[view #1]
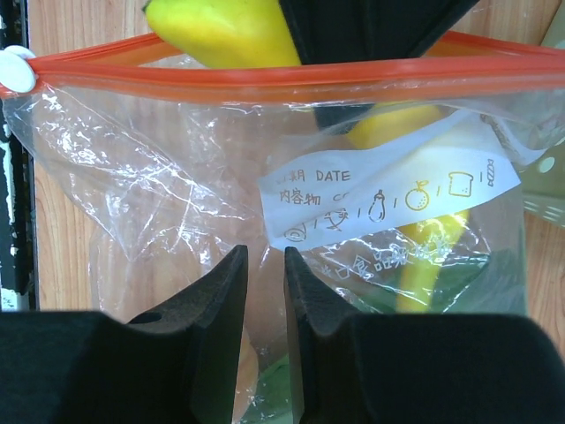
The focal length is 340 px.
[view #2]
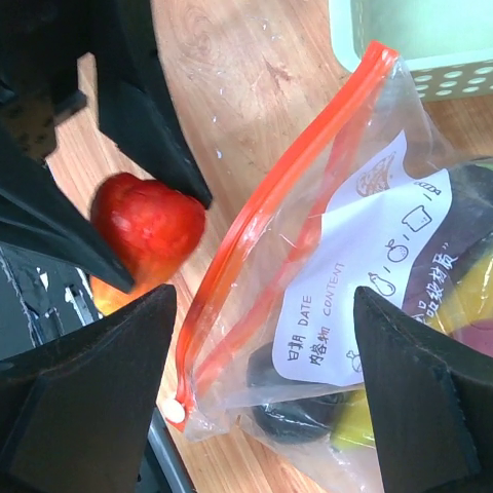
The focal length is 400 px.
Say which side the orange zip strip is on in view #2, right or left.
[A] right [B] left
A
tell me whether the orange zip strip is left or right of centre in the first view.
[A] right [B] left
A
